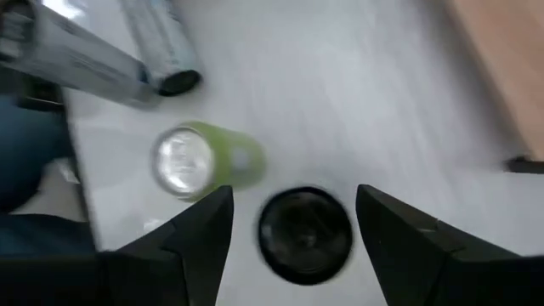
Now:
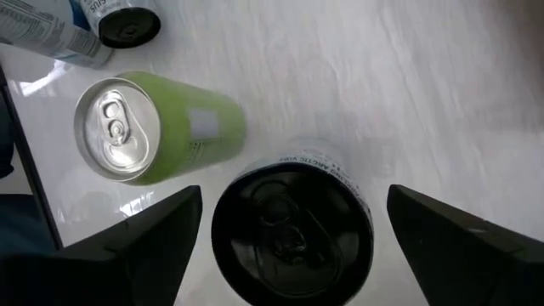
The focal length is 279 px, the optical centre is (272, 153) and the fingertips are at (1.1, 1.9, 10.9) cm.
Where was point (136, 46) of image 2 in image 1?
[178, 94]
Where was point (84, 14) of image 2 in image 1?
[146, 72]
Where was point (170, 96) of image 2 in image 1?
[219, 140]
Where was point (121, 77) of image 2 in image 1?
[188, 126]
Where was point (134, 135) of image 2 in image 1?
[193, 166]
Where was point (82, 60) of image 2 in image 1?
[138, 105]
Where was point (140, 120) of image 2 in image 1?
[199, 156]
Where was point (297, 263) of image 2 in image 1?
[308, 249]
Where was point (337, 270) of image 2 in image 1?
[331, 257]
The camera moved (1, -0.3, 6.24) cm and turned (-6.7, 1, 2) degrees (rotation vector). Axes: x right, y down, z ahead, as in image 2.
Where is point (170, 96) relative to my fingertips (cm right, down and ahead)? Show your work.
Match in image 1: (219, 140)
Lens distortion: small
Corrected for the turn = (219, 140) rotated by (6.7, -1, -2) degrees = (212, 109)
Disparity in x = 212 - 170 = 42 px
Pixels from centre = 212 - 272 = -60 px
Depth = (focal length * move right - pixels from centre * move ahead) / disparity = (279 * 1 - (-60) * 6.24) / 42 = (279 - (-374.4)) / 42 = 653.4 / 42 = 15.6 cm
Right of the camera = (x - centre x) * depth / focal length = (170 - 272) * 15.6 / 279 = -5.7 cm
Down from the camera = (y - centre y) * depth / focal length = (96 - 153) * 15.6 / 279 = -3.2 cm
From the fingertips = (right, down, depth) - fingertips = (-5.7, -3.2, 15.6) - (1.1, 1.9, 10.9) = (-6.8, -5.1, 4.7) cm
Between the fingers? no
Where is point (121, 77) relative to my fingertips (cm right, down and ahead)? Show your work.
Match in image 1: (188, 126)
Lens distortion: small
Corrected for the turn = (188, 126) rotated by (6.7, -1, -2) degrees = (180, 95)
Disparity in x = 180 - 121 = 59 px
Pixels from centre = 180 - 272 = -92 px
Depth = (focal length * move right - pixels from centre * move ahead) / disparity = (279 * 1 - (-92) * 6.24) / 59 = (279 - (-574.08)) / 59 = 853.08 / 59 = 14.5 cm
Right of the camera = (x - centre x) * depth / focal length = (121 - 272) * 14.5 / 279 = -7.8 cm
Down from the camera = (y - centre y) * depth / focal length = (77 - 153) * 14.5 / 279 = -3.9 cm
From the fingertips = (right, down, depth) - fingertips = (-7.8, -3.9, 14.5) - (1.1, 1.9, 10.9) = (-8.9, -5.8, 3.6) cm
Between the fingers? no
